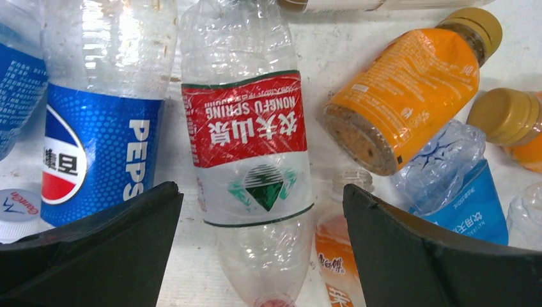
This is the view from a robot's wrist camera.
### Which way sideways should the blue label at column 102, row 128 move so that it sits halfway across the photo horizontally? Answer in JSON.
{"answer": "right"}

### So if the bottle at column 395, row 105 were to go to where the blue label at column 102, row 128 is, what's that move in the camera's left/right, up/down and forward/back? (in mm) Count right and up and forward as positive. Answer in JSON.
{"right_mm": -152, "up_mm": -14, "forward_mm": -17}

